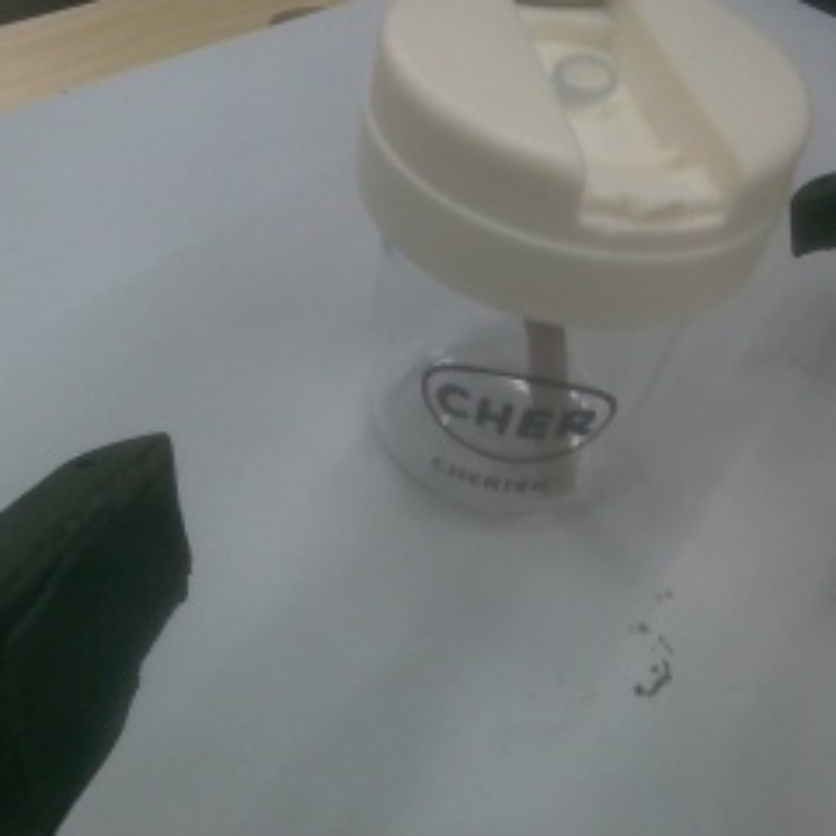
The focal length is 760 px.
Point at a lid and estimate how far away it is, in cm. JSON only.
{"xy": [545, 161], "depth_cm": 11.2}
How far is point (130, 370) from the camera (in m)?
0.220
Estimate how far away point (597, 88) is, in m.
0.130
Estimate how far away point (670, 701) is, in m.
0.180
